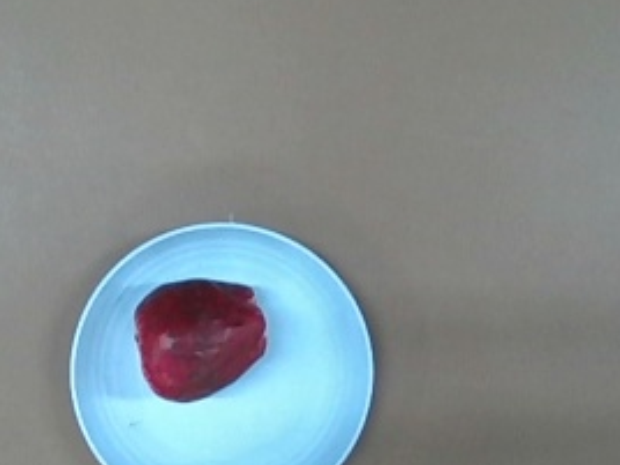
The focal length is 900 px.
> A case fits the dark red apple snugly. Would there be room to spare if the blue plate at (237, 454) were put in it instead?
no
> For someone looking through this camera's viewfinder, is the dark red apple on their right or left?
left
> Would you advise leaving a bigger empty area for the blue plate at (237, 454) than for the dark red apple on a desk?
yes
